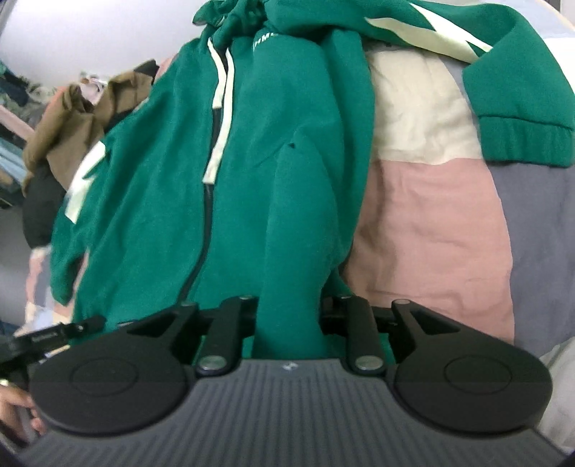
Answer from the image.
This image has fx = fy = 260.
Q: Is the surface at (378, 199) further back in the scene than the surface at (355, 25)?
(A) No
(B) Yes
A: A
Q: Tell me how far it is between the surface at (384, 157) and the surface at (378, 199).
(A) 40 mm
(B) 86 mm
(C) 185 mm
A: A
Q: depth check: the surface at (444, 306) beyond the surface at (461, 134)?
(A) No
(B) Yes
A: A
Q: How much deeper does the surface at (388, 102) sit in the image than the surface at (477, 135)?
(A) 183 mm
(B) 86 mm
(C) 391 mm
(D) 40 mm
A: D
